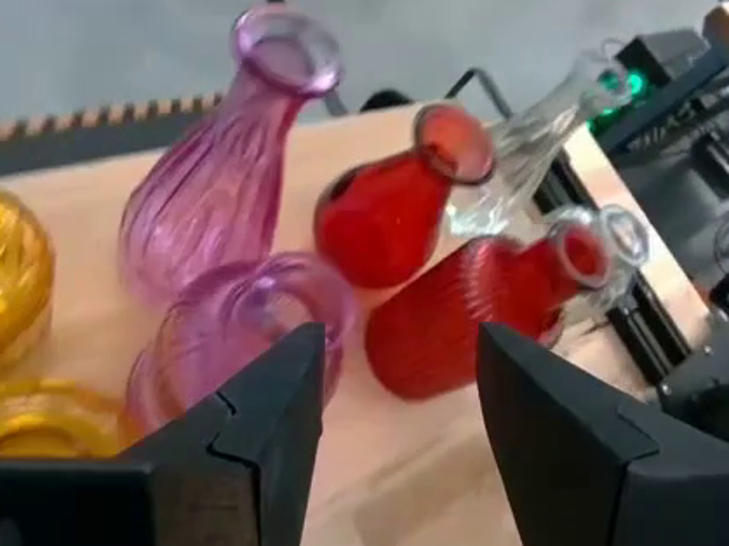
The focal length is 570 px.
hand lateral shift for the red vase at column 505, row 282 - 0.051 metres to the right
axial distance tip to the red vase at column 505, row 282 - 0.118 metres
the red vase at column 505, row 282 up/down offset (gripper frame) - 0.036 metres down
